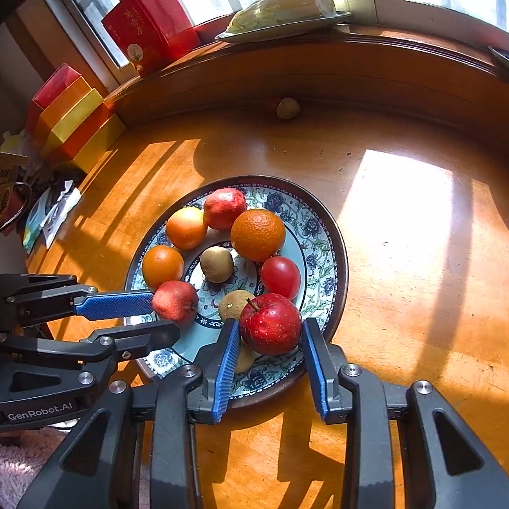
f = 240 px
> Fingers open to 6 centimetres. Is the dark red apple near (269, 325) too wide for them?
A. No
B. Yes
A. No
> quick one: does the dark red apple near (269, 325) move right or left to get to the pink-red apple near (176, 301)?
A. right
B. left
B. left
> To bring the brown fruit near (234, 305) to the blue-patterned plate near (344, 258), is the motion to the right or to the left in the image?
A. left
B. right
B. right
